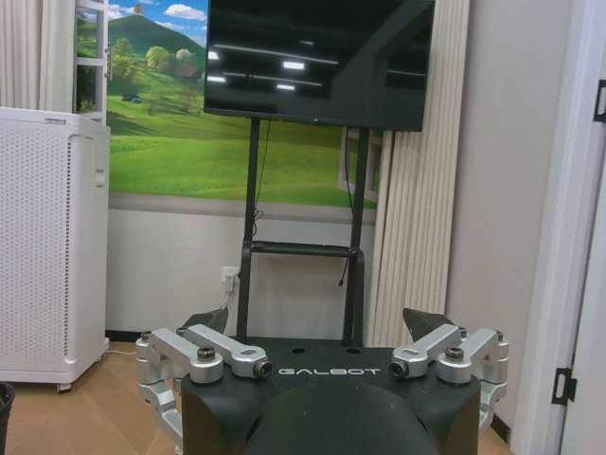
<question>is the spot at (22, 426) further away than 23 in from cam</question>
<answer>Yes</answer>
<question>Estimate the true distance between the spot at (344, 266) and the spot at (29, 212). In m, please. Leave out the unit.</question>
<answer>1.382</answer>
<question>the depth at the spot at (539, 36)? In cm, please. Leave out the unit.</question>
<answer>132.2</answer>
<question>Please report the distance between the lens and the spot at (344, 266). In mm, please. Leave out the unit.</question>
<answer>1944</answer>
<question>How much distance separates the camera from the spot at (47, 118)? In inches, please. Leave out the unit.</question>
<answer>51.2</answer>
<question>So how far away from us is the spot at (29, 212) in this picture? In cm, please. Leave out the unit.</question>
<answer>133.3</answer>
